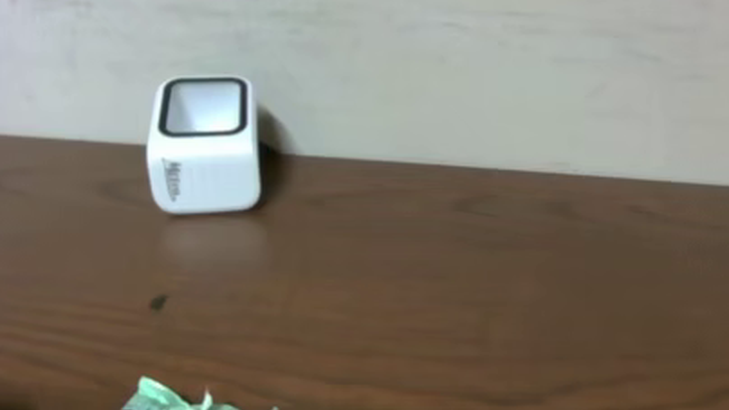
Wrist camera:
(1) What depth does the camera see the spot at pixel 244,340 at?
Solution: 37.3 cm
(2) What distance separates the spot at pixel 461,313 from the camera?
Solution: 39.1 cm
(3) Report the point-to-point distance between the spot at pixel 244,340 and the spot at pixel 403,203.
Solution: 21.6 cm
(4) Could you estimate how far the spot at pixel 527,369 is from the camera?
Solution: 33.9 cm
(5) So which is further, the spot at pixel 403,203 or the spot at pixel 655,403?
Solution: The spot at pixel 403,203
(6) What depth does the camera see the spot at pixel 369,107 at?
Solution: 60.6 cm
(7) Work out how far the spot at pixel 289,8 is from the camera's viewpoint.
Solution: 57.7 cm
